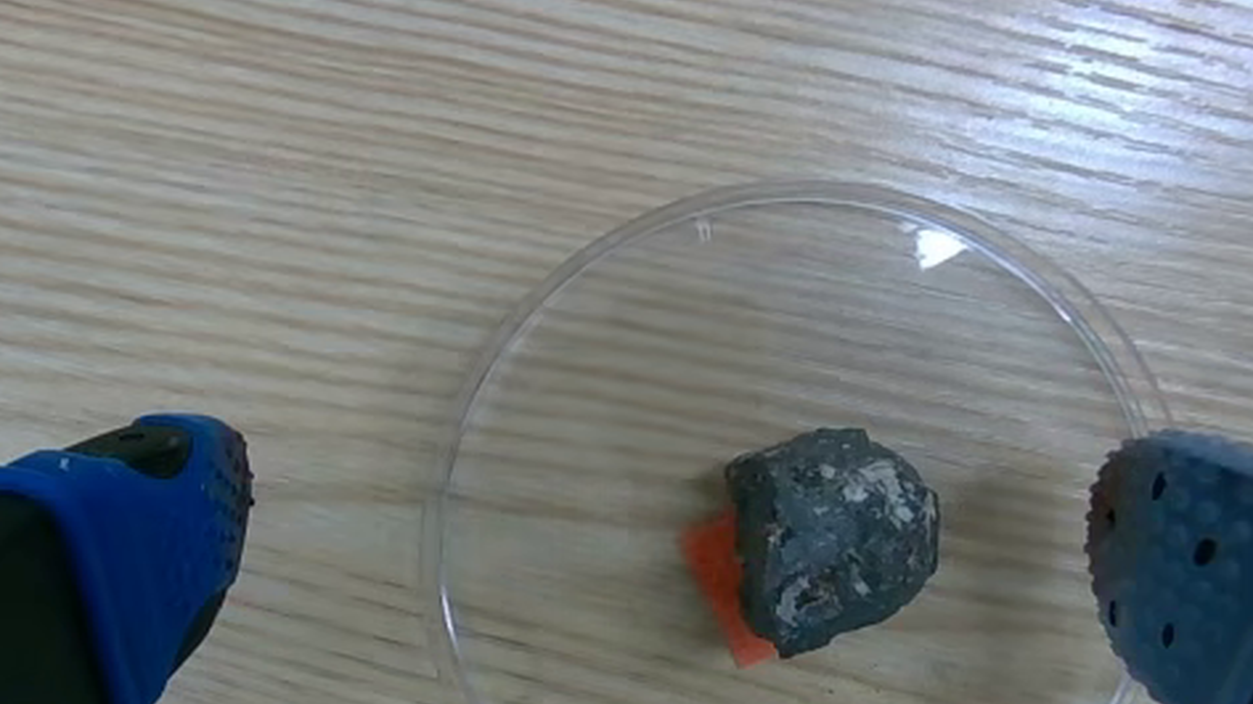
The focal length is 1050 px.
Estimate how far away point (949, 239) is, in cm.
13.2
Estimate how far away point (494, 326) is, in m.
0.138
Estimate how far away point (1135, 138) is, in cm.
13.0
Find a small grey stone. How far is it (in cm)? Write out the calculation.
Location: (841, 517)
Endpoints: (742, 565), (936, 495)
Apparent span = √((936 - 742)² + (565 - 495)²) = 206 px
True span ≈ 2.5 cm
Distance = focal length × true span / apparent span = 1050 × 2.5 / 206 = 12.7 cm
